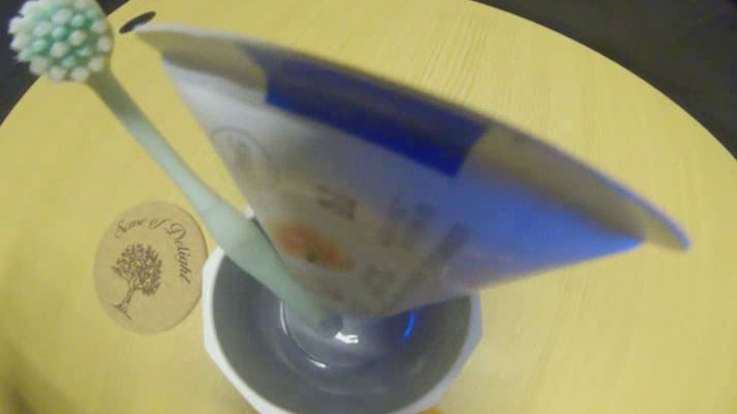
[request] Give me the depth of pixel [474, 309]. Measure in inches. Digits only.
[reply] 2.9
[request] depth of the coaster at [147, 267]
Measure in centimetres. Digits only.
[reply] 15.7
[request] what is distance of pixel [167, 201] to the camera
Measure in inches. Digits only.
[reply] 6.9
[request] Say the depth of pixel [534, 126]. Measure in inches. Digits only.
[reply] 8.0
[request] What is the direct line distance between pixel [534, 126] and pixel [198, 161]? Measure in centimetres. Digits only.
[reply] 21.8
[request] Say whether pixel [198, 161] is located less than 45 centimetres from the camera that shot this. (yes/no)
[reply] yes
